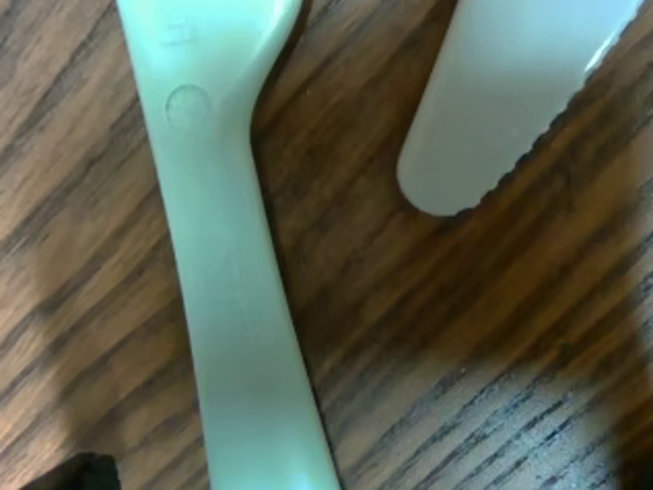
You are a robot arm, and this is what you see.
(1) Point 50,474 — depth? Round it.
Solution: 9 cm
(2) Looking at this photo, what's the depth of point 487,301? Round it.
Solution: 9 cm
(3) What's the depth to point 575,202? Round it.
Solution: 8 cm
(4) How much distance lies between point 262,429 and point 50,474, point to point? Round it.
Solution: 3 cm
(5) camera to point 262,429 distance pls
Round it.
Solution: 10 cm
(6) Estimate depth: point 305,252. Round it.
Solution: 9 cm
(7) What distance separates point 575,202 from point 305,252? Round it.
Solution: 3 cm
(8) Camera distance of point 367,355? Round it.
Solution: 9 cm
